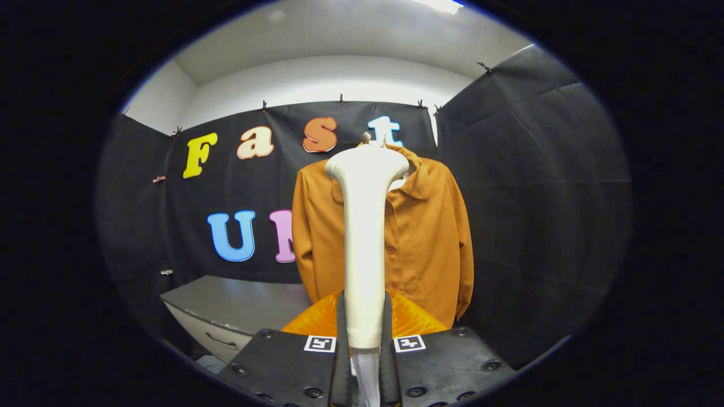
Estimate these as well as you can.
The photo places the white garment steamer at <364, 237> at a depth of 13 centimeters.
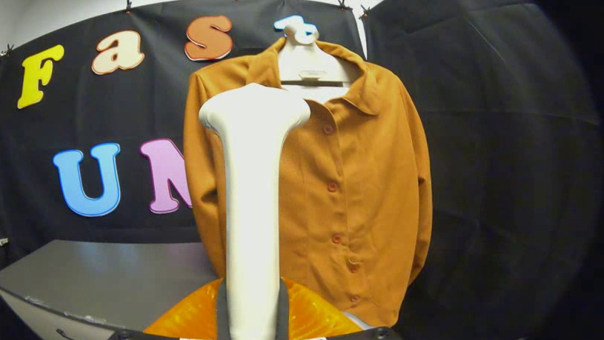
The photo places point <247, 198> at a depth of 13 centimeters.
